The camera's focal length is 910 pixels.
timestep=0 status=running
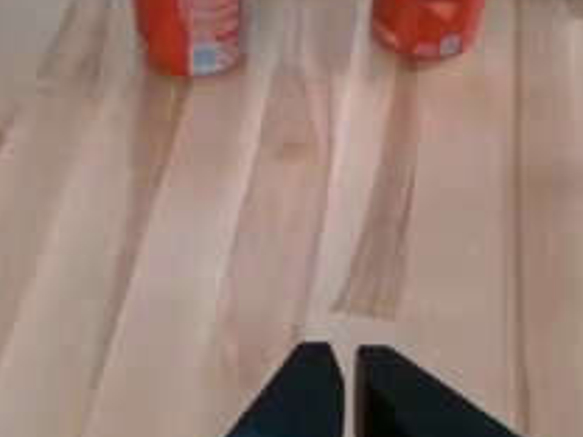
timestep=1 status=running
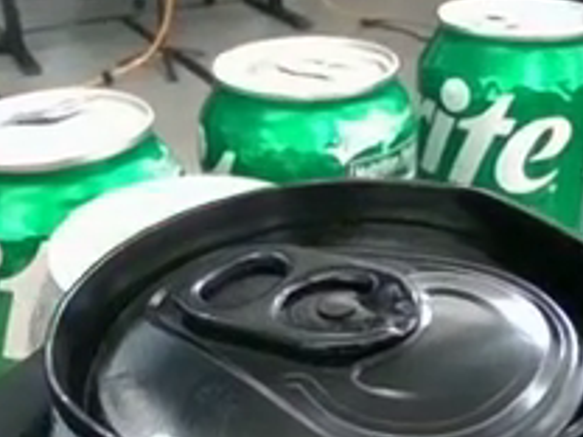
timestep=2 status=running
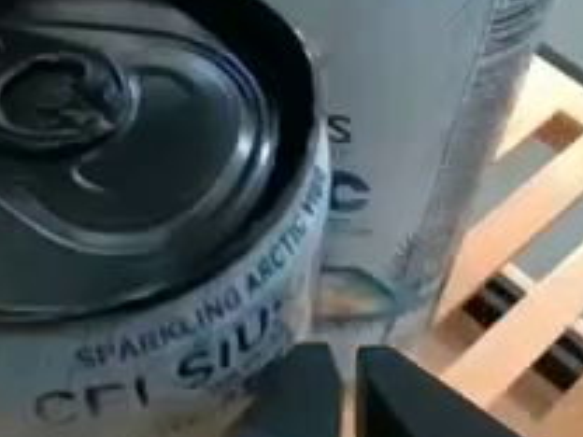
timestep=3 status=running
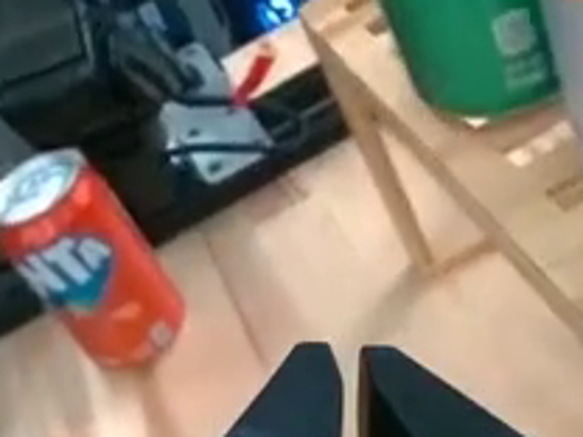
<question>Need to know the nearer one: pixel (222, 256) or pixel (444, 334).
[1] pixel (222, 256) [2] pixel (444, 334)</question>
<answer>[2] pixel (444, 334)</answer>
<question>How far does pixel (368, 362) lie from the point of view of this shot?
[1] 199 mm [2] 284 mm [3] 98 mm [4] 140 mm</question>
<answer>[3] 98 mm</answer>
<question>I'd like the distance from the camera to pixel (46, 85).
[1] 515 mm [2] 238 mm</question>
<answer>[1] 515 mm</answer>
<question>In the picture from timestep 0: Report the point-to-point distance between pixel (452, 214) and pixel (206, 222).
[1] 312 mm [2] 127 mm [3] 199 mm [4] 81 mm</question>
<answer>[2] 127 mm</answer>
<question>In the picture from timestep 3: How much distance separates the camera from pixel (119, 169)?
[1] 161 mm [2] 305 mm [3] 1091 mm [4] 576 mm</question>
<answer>[4] 576 mm</answer>
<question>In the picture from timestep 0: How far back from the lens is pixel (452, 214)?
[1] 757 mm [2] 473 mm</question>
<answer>[2] 473 mm</answer>
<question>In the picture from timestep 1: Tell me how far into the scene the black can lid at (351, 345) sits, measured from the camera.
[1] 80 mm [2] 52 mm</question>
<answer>[1] 80 mm</answer>
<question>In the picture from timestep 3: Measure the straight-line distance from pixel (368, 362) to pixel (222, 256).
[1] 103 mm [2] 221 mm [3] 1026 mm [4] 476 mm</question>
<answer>[4] 476 mm</answer>
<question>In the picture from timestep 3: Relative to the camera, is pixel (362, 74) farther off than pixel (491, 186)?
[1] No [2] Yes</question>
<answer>[2] Yes</answer>
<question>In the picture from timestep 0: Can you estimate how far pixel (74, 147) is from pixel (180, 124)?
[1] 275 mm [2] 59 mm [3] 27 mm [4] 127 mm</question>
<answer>[2] 59 mm</answer>
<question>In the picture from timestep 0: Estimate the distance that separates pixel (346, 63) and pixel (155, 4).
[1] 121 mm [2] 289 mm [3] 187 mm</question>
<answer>[1] 121 mm</answer>
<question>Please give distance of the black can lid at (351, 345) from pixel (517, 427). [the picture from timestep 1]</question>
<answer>16 mm.</answer>
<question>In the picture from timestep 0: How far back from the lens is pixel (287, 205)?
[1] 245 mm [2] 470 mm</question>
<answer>[2] 470 mm</answer>
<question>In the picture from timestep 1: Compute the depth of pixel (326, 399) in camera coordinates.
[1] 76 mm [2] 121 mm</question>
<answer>[1] 76 mm</answer>
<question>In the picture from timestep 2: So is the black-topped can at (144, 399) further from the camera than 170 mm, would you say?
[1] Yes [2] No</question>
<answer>[2] No</answer>
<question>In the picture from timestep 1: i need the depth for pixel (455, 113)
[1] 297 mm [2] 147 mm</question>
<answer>[1] 297 mm</answer>
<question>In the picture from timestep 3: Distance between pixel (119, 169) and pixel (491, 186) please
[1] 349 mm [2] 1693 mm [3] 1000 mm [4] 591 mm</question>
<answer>[1] 349 mm</answer>
